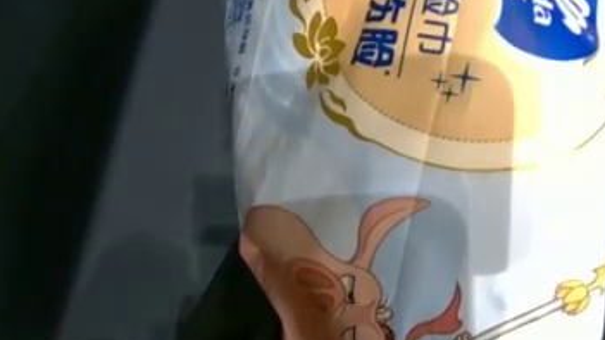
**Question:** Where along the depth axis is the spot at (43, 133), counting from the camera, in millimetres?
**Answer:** 251 millimetres

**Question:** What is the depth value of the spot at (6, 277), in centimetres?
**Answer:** 24.8 centimetres

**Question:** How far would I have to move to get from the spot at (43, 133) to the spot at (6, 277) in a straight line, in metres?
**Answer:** 0.061 metres

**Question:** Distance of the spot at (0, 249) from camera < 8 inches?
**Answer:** No

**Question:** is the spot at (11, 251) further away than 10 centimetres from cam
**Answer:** Yes

